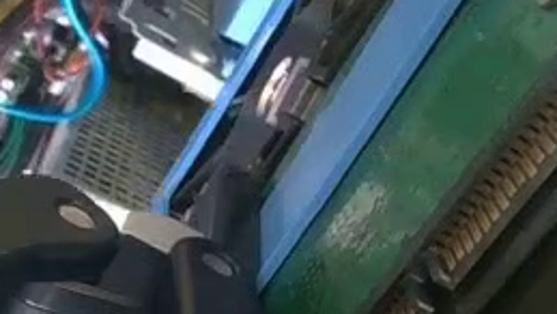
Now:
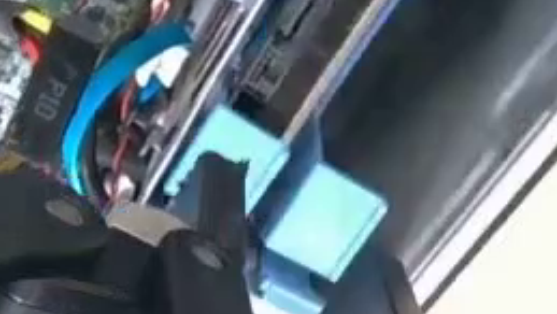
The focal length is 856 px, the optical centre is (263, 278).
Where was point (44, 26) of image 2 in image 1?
out of view
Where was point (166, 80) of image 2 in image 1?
out of view
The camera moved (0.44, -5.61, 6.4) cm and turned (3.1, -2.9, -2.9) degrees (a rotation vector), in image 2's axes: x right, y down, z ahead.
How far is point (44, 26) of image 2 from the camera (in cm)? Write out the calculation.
Match in image 1: out of view, so can't triangulate
Estimated depth ≈ 13.1 cm
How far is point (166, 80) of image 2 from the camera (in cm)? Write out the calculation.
Match in image 1: out of view, so can't triangulate
Estimated depth ≈ 28.4 cm
